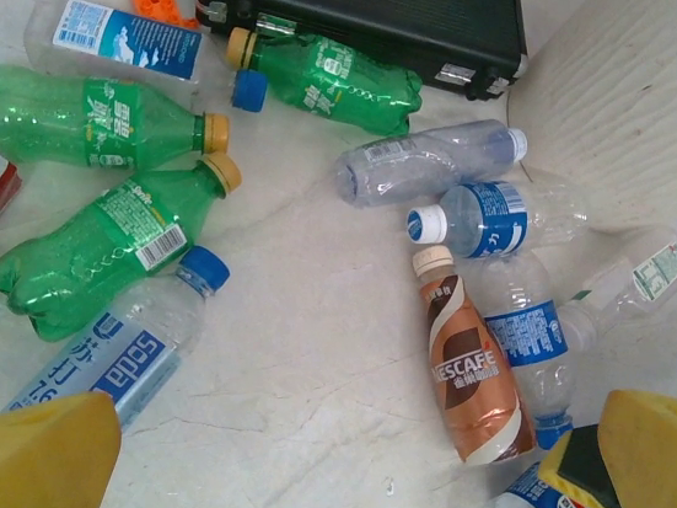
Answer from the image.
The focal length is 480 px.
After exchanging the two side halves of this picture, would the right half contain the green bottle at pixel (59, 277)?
yes
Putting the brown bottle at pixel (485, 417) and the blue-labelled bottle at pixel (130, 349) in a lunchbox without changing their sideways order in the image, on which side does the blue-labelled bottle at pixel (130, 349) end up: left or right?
left
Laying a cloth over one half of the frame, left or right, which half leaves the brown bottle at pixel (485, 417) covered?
right
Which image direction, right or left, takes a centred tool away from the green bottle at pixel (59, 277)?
right
